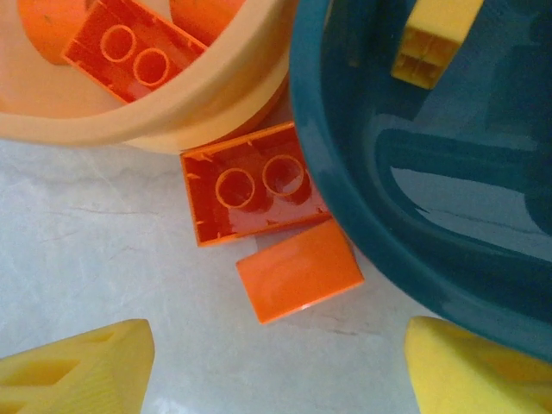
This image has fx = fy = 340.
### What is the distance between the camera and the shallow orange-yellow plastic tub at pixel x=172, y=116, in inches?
approx. 2.7 in

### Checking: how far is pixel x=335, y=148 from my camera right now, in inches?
approx. 2.3 in

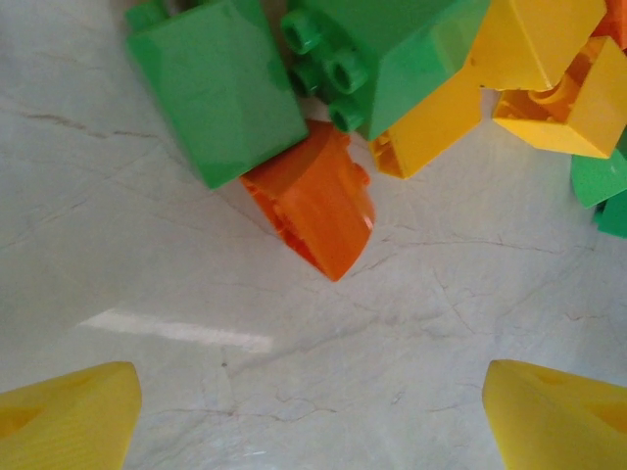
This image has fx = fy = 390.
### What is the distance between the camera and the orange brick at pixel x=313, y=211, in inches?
approx. 3.8 in

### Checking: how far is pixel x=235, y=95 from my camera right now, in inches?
approx. 3.6 in

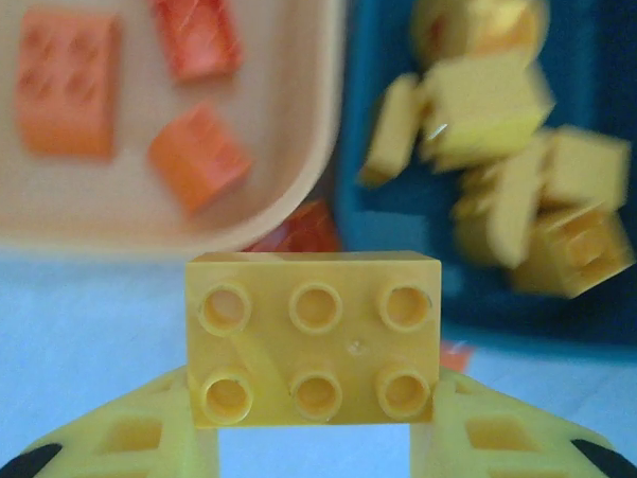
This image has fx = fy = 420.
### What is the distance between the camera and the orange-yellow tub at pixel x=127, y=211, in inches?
approx. 7.0 in

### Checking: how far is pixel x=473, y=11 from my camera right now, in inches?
approx. 6.8 in

